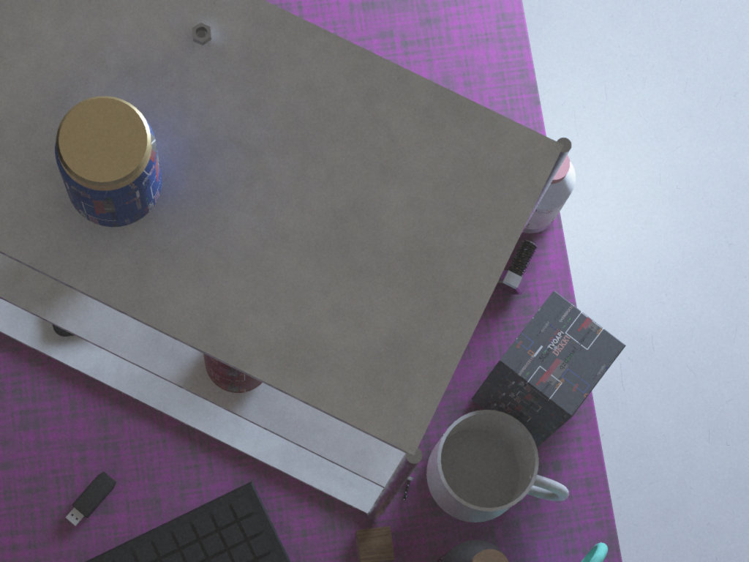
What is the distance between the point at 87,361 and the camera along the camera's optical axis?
1639mm

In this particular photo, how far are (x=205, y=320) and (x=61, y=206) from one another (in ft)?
0.42

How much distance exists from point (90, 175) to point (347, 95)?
0.22 meters

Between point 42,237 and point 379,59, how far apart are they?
0.27 metres

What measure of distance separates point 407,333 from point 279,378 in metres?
0.09

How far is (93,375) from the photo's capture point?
64.42 inches

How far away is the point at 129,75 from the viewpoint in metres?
1.26

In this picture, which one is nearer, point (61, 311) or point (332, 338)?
point (332, 338)

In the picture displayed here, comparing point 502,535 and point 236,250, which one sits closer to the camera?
point 236,250

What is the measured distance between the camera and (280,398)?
143.2cm

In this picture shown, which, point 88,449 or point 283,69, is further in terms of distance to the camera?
point 88,449

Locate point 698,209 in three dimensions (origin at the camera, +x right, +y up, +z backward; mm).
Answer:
(454, 100, -2520)

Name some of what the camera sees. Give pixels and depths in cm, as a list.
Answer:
- box [549,368]: 147.5 cm
- bolt [517,269]: 167.5 cm

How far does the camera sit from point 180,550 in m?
1.60

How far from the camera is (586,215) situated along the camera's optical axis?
8.225 feet

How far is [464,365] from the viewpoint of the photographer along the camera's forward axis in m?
1.67

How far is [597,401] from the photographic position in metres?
2.45

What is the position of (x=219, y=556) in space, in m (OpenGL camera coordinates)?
(-0.138, -0.245, -1.598)
